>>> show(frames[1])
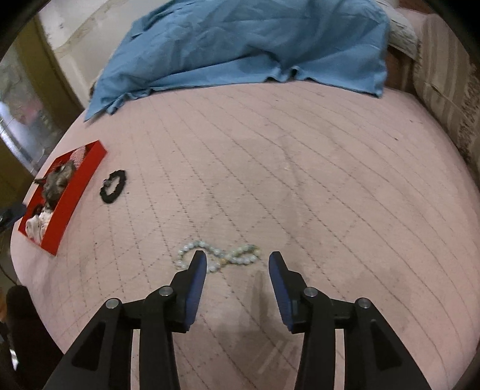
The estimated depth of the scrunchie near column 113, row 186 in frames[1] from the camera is 0.239 metres.
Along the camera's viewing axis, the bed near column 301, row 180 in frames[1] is 0.189 metres out.
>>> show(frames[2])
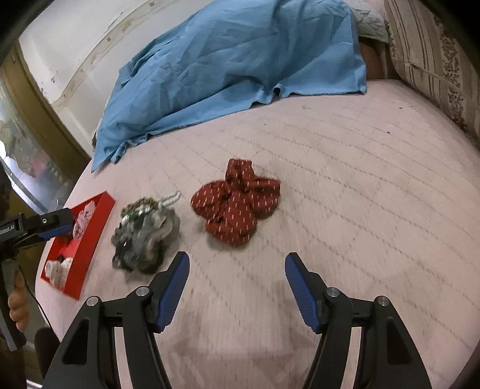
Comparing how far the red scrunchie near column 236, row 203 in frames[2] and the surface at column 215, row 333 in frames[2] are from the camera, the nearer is the surface at column 215, row 333 in frames[2].
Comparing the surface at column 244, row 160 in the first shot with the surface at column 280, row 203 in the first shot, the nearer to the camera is the surface at column 280, row 203 in the first shot.
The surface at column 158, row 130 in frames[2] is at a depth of 0.504 metres.
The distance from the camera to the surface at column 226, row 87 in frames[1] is 0.367 metres.
